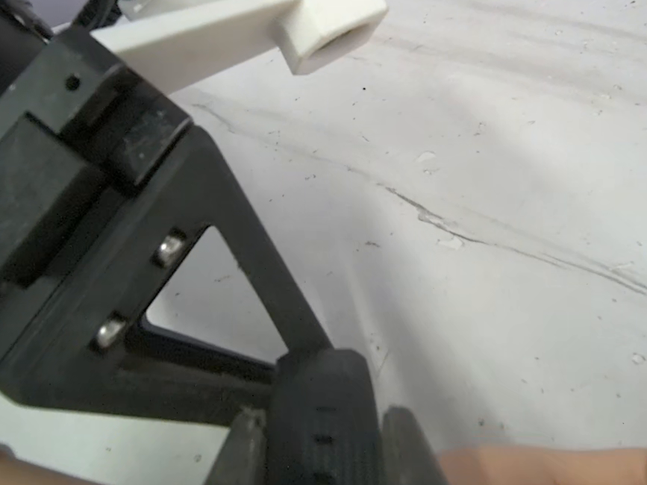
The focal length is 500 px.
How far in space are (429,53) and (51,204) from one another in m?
0.285

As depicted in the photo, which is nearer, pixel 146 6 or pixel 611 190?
pixel 146 6

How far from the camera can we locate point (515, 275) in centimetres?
21.2

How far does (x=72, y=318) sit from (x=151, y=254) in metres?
0.019

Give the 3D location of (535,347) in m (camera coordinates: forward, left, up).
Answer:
(0.193, -0.078, -0.034)

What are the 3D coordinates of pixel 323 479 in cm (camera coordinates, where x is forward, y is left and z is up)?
(9.5, 0.0, -3.7)

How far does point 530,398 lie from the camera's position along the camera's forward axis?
0.182 metres

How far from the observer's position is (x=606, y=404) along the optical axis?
17.7 cm

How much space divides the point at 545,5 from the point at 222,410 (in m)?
0.342

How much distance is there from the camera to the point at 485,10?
35.0cm

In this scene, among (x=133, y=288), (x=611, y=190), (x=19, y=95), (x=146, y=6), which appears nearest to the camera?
(x=19, y=95)

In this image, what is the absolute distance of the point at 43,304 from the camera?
0.106 metres

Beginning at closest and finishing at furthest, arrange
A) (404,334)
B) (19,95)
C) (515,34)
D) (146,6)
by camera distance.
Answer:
(19,95), (146,6), (404,334), (515,34)

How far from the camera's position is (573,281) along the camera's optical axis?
0.675ft

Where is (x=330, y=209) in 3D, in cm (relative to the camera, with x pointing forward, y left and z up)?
(25.0, -0.4, 1.7)

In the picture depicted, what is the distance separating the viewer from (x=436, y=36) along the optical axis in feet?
1.103

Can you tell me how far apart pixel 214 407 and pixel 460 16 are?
319 millimetres

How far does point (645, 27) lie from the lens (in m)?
0.304

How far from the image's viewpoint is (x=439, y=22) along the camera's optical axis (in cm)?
34.7

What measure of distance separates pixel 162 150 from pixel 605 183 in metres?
0.208

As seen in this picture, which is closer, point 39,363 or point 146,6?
point 39,363

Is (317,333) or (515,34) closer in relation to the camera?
(317,333)

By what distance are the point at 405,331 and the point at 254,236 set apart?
0.331 feet
